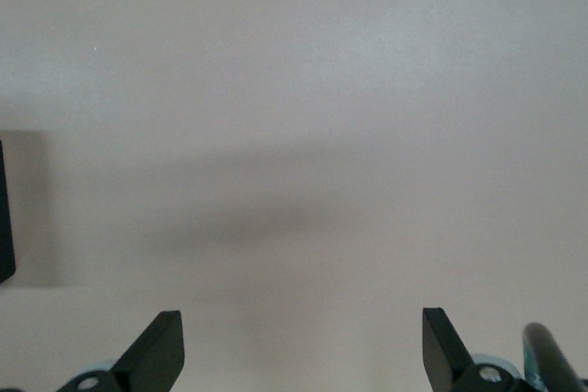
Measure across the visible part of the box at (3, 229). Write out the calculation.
Real size ≈ 19.4 cm
Edge pixels: (3, 153), (3, 282)
Apparent size = 282 − 153 = 129 px
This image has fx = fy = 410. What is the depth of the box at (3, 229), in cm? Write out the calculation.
Distance = focal length × real size / apparent size = 410 × 19.4 / 129 = 61.7 cm
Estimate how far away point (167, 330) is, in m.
0.136
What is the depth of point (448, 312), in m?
0.638
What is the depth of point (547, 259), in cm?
62.0
